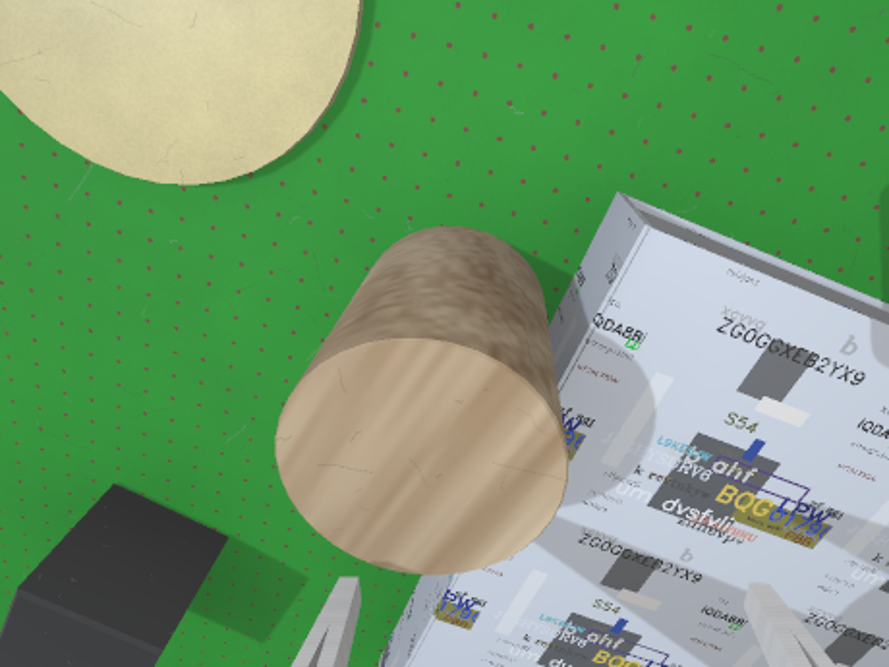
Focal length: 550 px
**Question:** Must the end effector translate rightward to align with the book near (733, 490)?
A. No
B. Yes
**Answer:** B

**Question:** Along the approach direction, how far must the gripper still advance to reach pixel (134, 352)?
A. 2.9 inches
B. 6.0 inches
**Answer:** A

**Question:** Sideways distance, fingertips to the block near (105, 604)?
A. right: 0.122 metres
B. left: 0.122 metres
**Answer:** B

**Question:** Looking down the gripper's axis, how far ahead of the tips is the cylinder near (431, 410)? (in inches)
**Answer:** 0.2 inches.

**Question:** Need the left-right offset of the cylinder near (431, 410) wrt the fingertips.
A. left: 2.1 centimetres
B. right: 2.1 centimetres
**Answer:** A

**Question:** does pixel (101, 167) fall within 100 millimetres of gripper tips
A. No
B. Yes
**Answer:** A

